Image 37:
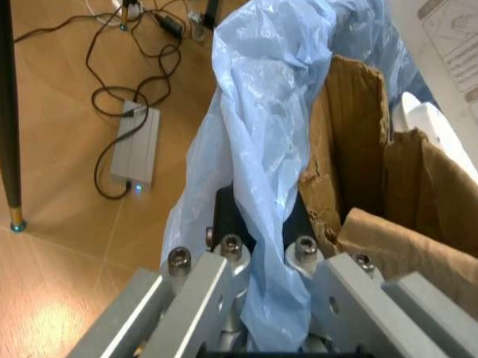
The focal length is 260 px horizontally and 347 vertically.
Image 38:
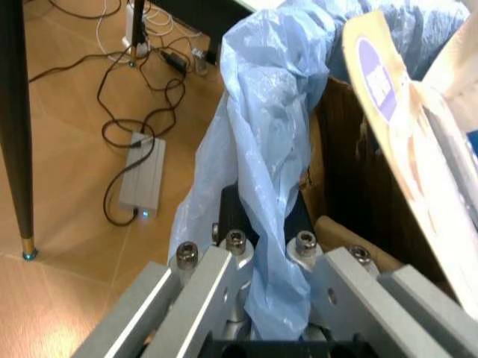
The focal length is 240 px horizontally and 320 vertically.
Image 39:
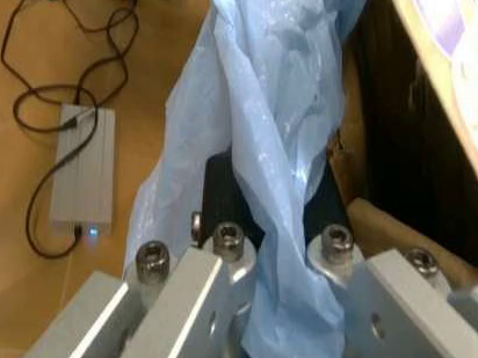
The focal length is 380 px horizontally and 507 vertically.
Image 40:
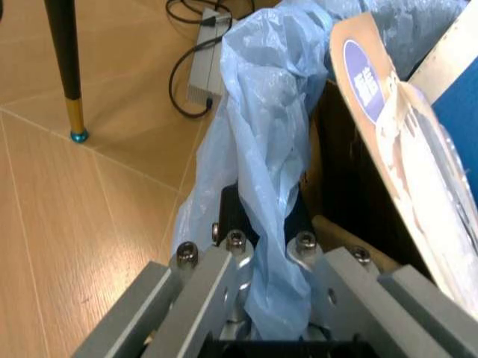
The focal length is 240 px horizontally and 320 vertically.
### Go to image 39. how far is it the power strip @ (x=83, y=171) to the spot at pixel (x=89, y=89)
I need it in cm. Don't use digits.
twenty-three centimetres

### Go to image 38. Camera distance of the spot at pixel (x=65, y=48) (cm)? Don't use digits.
one hundred six centimetres

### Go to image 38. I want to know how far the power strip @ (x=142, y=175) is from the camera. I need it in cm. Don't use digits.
ninety-one centimetres

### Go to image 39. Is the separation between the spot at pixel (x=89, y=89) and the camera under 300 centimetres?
yes

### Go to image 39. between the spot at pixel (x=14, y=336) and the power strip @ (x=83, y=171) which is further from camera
the power strip @ (x=83, y=171)

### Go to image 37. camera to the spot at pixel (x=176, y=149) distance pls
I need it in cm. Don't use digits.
one hundred one centimetres

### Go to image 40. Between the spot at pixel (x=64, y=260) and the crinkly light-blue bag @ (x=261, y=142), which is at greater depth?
the spot at pixel (x=64, y=260)

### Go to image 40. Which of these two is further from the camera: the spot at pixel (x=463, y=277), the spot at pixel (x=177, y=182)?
the spot at pixel (x=177, y=182)

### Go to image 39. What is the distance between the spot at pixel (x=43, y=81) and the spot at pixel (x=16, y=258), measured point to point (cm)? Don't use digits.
thirty-eight centimetres

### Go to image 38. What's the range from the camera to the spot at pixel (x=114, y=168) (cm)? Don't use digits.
ninety-two centimetres

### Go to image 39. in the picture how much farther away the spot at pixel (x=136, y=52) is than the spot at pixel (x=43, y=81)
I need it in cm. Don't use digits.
fifteen centimetres

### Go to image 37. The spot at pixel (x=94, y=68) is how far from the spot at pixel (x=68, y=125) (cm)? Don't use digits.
twenty-three centimetres

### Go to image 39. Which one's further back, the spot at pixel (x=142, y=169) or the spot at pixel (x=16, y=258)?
the spot at pixel (x=142, y=169)

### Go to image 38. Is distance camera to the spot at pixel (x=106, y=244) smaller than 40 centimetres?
no

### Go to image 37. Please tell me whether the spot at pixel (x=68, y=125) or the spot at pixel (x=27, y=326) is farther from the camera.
the spot at pixel (x=68, y=125)

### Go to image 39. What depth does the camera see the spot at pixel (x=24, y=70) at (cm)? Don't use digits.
ninety-eight centimetres

